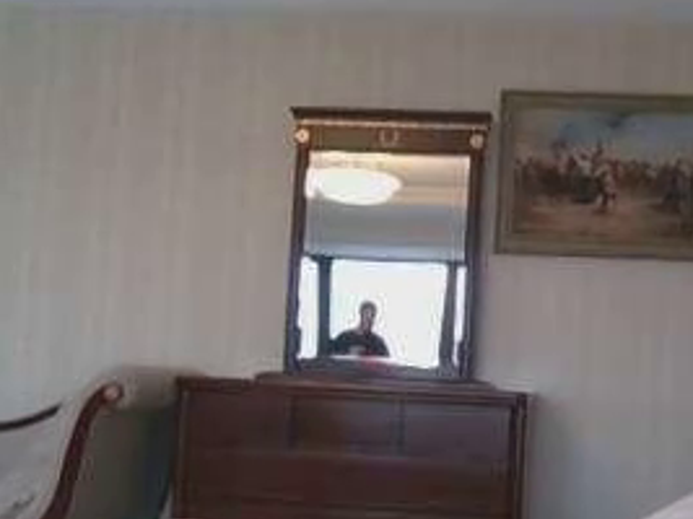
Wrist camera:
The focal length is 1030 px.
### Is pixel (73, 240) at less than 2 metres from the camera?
No

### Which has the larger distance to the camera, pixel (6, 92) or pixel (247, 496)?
Pixel (6, 92)

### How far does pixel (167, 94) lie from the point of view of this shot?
4.1 metres

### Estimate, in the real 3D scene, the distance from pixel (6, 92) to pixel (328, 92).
1.2 metres

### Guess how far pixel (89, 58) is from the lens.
4.1 metres

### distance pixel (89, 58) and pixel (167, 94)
0.3 metres

